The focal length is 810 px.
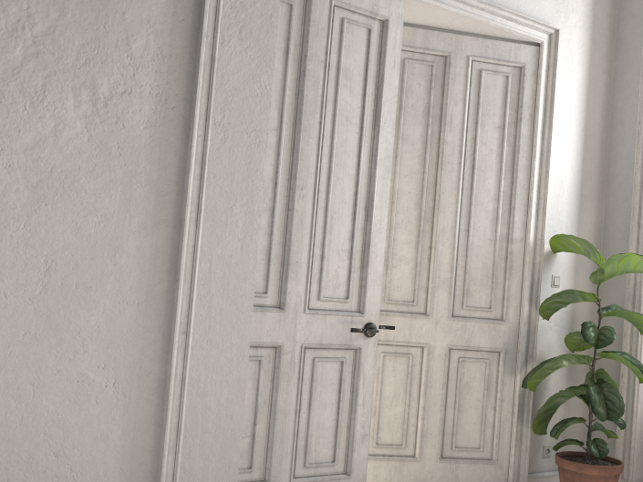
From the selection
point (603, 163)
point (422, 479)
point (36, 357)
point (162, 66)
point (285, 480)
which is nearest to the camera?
point (36, 357)

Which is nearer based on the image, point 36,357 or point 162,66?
point 36,357

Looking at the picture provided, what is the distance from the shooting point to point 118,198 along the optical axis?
355 centimetres

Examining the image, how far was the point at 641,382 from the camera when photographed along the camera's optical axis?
15.1ft

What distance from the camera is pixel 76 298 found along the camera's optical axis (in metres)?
3.46

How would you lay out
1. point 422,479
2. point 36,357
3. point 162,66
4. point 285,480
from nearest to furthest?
point 36,357 < point 162,66 < point 285,480 < point 422,479

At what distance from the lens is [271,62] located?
156 inches

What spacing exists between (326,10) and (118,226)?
1565 millimetres

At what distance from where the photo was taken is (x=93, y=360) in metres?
3.50

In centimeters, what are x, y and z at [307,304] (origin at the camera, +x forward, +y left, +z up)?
(413, 7, -33)

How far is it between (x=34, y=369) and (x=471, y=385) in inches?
103

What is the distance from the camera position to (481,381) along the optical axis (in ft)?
16.1

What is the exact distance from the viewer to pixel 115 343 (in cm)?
355

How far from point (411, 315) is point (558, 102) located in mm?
1671

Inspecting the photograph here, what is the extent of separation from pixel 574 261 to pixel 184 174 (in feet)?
8.96

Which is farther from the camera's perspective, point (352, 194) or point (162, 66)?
point (352, 194)

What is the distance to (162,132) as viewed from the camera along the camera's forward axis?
366 centimetres

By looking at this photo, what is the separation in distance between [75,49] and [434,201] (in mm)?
2306

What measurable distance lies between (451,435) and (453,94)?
2.07 meters

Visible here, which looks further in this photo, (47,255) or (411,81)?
(411,81)

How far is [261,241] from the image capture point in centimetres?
398

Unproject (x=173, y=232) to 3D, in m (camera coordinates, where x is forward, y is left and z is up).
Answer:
(3.69, 0.67, 0.04)

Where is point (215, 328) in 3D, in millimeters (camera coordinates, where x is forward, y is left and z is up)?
(3805, 493, -410)
